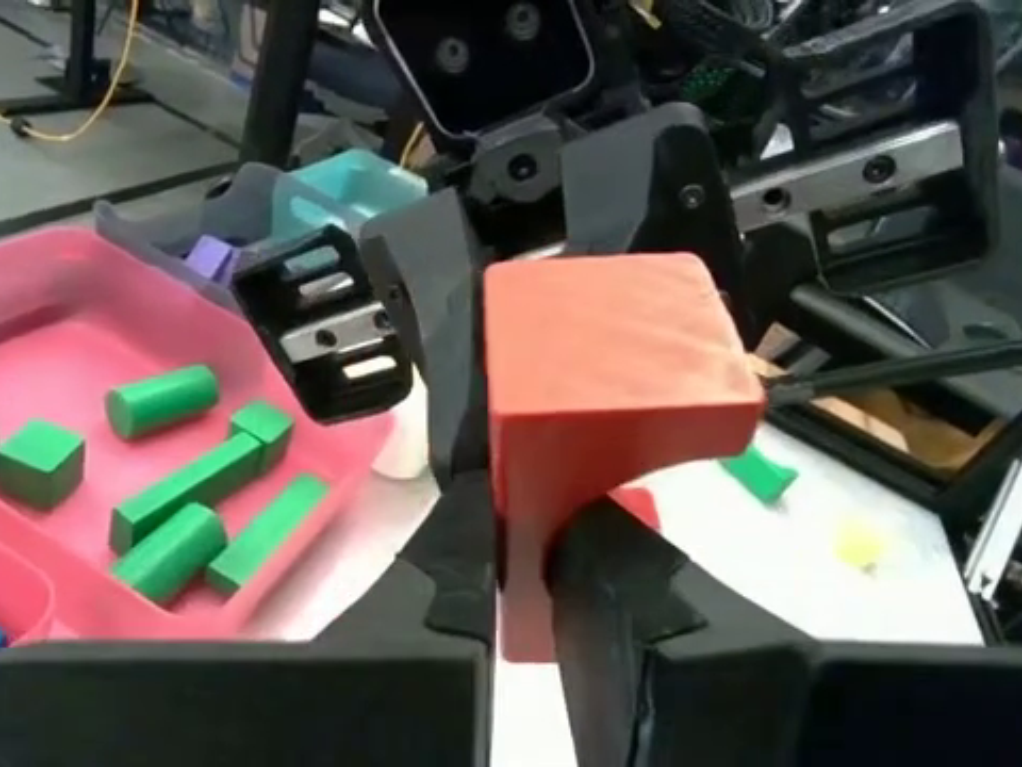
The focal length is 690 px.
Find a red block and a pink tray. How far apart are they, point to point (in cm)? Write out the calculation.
Red block: at (622, 384), depth ≈ 7.6 cm
Pink tray: at (7, 329), depth ≈ 42.6 cm
Offset across the image ≈ 29.3 cm
Depth offset = 42.6 - 7.6 = 35.0 cm
Total distance = sqrt(offset across the image^2 + depth offset^2) = sqrt(29.3^2 + 35.0^2) = 45.6 cm
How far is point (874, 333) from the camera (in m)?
0.891
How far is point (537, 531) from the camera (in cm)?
9.1
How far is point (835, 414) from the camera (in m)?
0.752
